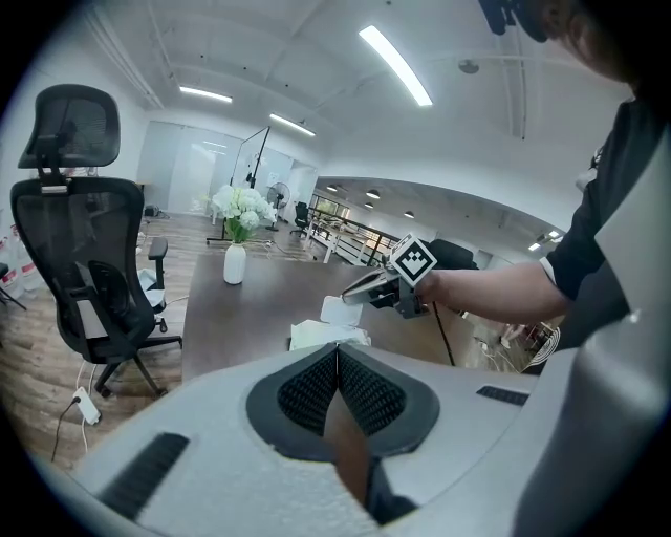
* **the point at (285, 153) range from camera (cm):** 402.8
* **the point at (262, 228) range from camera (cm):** 437.2
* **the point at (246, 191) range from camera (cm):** 34.5
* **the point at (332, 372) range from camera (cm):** 9.4
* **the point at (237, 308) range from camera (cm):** 35.7
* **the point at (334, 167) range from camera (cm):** 442.1
